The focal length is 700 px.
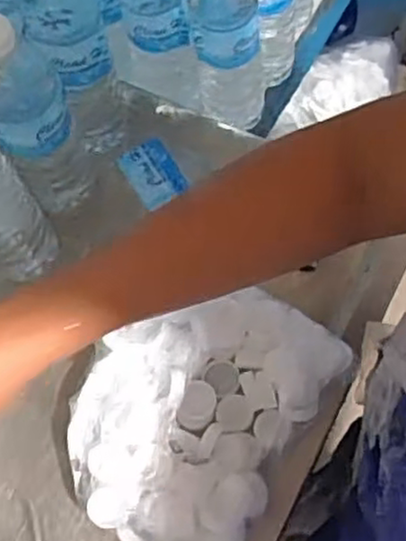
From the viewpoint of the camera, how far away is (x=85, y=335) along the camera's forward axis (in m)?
0.386

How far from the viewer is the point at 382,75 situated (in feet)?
3.479

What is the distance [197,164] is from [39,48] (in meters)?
0.185

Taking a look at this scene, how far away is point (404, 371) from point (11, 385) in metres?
0.204

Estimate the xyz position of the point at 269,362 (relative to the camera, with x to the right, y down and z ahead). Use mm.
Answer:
(52, 73, 544)

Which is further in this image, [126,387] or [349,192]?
[126,387]

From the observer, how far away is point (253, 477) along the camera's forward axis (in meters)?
0.516

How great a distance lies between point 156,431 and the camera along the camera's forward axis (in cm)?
52.4

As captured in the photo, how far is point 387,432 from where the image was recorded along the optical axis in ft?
1.359

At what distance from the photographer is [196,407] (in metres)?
0.552

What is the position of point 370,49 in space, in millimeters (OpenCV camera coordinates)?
(257, -337, 1066)

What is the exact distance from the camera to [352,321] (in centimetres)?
60.7

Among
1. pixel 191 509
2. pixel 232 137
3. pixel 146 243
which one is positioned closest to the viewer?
pixel 146 243

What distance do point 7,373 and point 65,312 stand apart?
0.043m

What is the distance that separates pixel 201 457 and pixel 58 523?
0.430 feet

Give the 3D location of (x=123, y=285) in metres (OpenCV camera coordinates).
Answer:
(-0.044, 0.008, 0.394)

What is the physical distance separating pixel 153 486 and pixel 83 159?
303mm

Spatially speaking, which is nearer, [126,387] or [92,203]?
[126,387]

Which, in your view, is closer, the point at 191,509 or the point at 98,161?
the point at 191,509

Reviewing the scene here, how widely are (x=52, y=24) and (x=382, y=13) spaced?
3.581 ft

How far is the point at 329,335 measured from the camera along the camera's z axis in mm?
550

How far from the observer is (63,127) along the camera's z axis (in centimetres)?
54.2

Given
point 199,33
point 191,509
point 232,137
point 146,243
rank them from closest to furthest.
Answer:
point 146,243 → point 191,509 → point 199,33 → point 232,137
